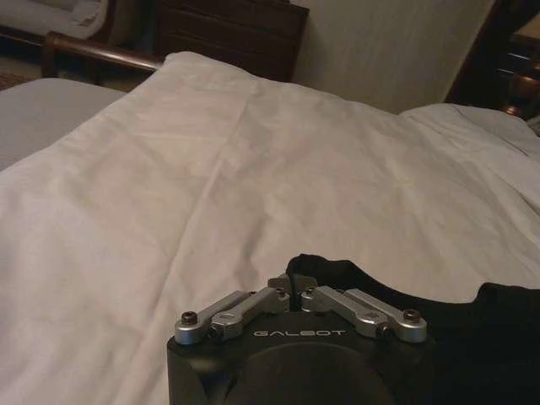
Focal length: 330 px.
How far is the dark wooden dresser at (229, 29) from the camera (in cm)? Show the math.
Actual size ≈ 111.8 cm
Endpoints: (156, 14), (299, 44)
Size in pixels = √((299 - 156)² + (44 - 14)²) = 146 px
Distance = focal length × actual size / size in pixels = 330 × 111.8 / 146 = 252.7 cm
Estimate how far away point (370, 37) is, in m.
3.02
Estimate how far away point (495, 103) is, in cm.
276.4
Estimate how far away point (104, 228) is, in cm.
39.7
